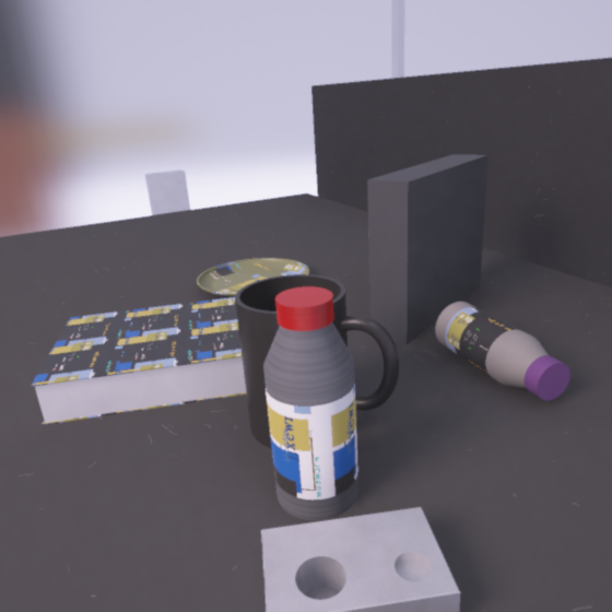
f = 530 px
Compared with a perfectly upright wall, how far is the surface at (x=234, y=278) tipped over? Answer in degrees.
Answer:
90
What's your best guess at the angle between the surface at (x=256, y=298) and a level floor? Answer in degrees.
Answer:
90
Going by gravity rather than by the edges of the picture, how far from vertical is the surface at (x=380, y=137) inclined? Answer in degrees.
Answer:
0
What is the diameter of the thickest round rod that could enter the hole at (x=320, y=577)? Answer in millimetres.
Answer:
23
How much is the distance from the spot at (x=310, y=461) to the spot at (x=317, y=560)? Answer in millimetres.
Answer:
50
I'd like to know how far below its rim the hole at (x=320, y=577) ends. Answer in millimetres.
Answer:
20
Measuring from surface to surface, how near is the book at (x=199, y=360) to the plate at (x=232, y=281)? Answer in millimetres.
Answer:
67
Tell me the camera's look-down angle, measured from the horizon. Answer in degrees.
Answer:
22
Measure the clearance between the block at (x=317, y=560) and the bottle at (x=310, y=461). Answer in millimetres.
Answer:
23
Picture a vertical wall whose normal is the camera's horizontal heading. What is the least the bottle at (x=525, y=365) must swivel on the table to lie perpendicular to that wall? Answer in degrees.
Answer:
20
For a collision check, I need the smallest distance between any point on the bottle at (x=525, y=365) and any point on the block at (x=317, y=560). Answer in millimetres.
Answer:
152
